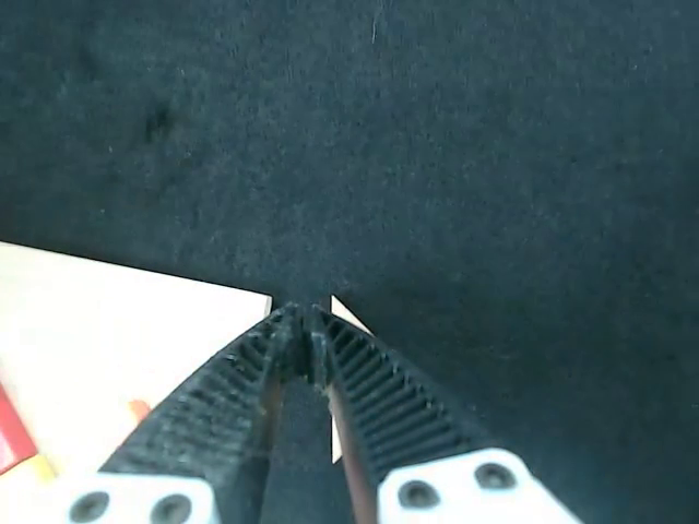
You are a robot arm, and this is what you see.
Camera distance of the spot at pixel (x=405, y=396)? 9.7 cm.
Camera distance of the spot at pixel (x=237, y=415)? 9.0 cm.
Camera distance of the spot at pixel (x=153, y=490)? 7.3 cm.
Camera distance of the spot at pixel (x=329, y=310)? 15.5 cm.
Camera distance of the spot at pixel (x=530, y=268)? 15.4 cm.
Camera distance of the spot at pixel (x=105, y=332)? 15.5 cm.
